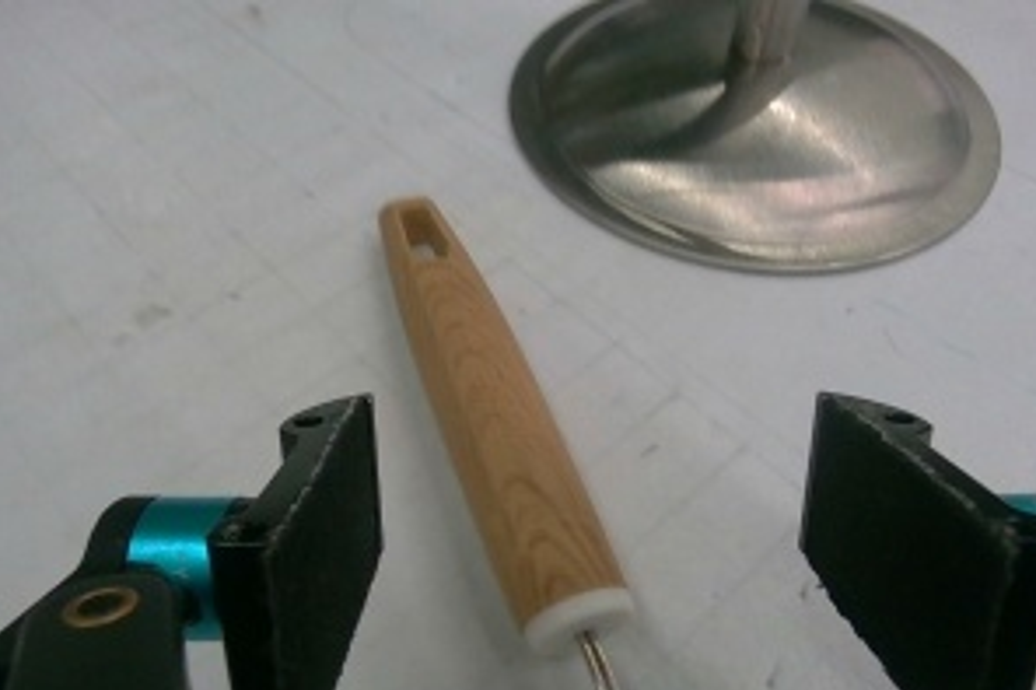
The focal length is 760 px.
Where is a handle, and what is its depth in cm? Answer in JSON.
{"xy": [544, 534], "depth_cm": 13.7}
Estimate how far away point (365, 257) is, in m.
0.202
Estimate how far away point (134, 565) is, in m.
0.073
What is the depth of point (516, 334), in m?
0.186
